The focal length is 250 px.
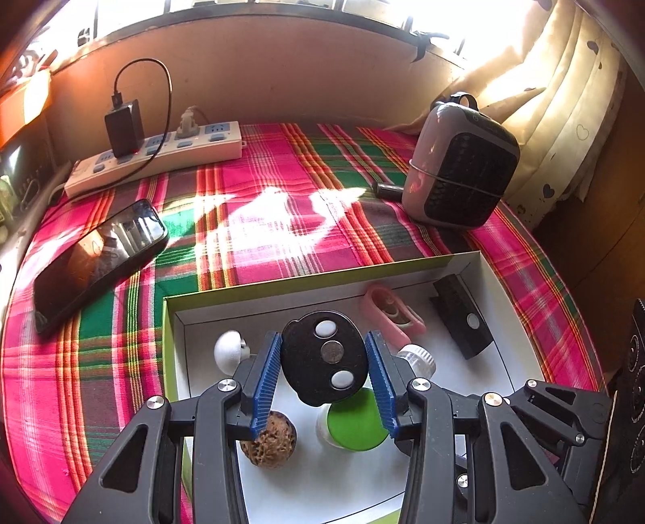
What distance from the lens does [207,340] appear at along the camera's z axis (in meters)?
0.141

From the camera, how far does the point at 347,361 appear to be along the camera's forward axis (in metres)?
0.109

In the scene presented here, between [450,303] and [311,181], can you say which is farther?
[311,181]

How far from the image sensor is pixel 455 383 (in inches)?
5.92

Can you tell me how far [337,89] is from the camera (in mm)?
350

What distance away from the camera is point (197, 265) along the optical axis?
17.2 cm

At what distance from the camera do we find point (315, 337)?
0.115m

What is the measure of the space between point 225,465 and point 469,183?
0.261 meters

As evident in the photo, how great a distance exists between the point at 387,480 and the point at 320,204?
23.5 cm

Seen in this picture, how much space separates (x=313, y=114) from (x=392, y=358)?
43.6 cm

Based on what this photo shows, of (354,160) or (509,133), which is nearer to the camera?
(509,133)

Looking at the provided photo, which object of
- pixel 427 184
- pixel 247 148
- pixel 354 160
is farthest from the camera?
pixel 354 160

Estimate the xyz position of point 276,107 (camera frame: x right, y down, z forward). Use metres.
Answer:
(-0.079, -0.287, 0.354)

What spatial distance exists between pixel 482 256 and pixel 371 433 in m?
0.169

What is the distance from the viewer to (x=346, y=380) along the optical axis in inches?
4.20

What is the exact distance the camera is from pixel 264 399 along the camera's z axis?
0.079m

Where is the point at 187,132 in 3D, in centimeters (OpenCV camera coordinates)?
(-16.9, -17.7, 23.9)

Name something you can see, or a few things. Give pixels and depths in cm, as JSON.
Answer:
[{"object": "black key fob", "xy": [325, 356], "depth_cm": 11.1}]
